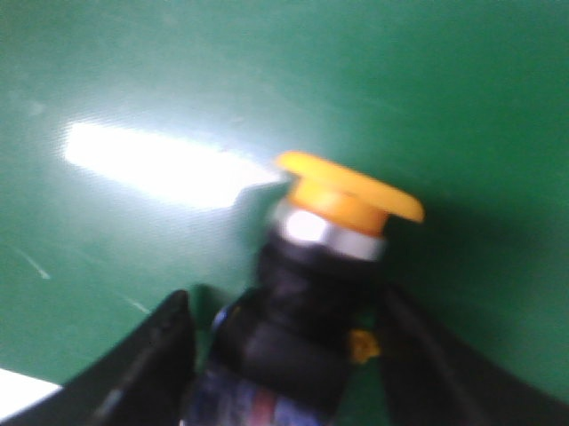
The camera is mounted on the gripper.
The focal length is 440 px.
how far between the spot at pixel (58,236) and the spot at pixel (392,232)
A) 10.2 cm
B) 19.9 cm
A) 10.2 cm
Find the distance between the spot at pixel (393,321) and the camera.
A) 16.9 cm
B) 9.8 cm
B) 9.8 cm
How far is the spot at pixel (58,236) from me, looking through this camera?
A) 29.5 cm
B) 140.1 cm
C) 13.5 cm
D) 64.3 cm
C) 13.5 cm
Guess how far the spot at pixel (367,223) is from the lens.
A) 5.0 cm
B) 9.7 cm
B) 9.7 cm
Need depth of the spot at pixel (491,204) from the camera.
A) 12.9 cm
B) 8.5 cm
A) 12.9 cm
Quick one: depth of the spot at pixel (392,232)?
A) 13.0 cm
B) 25.6 cm
C) 50.3 cm
D) 6.6 cm
A) 13.0 cm
